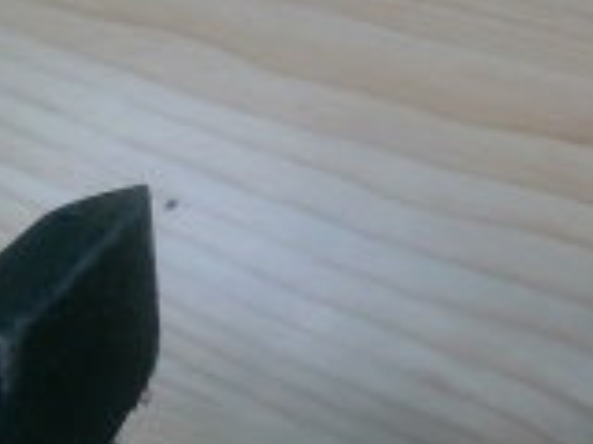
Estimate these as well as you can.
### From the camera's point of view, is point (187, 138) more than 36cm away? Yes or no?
no

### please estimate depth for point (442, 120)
roughly 15.5cm

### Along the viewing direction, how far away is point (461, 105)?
roughly 15.7cm

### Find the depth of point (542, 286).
roughly 13.3cm

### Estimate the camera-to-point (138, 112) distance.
roughly 16.6cm

